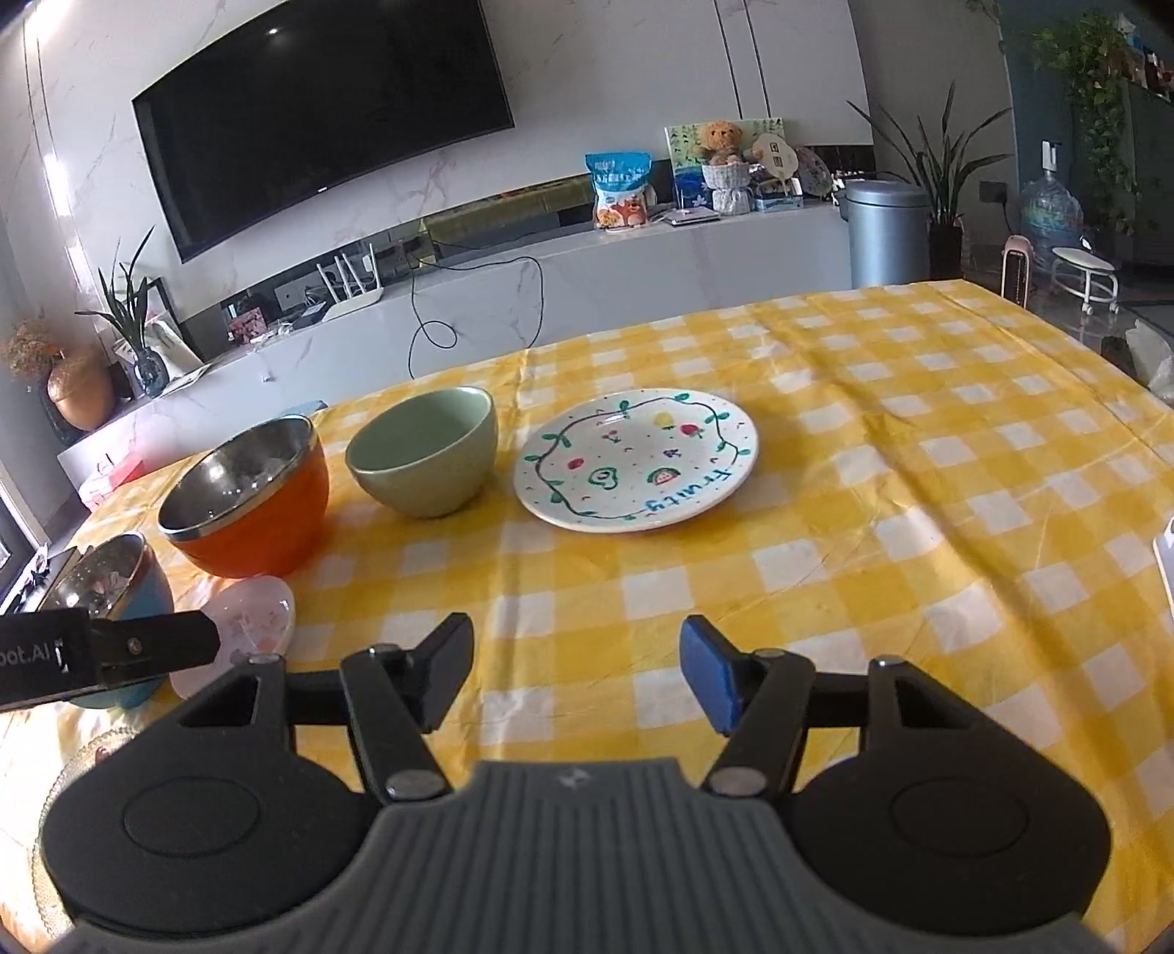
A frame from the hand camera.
(1) After a vertical flip of this frame, where would the grey bin seen at (886, 216) appear: right or left? Format: JSON
Solution: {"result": "right"}
(2) When the grey bin seen at (886, 216) is dragged toward the photo's centre, which side of it trails, left or right? Format: JSON
Solution: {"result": "right"}
(3) If this photo were mirrored left to right, would the large steel bowl seen at (246, 511) end up on the left half? Format: JSON
Solution: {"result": "no"}
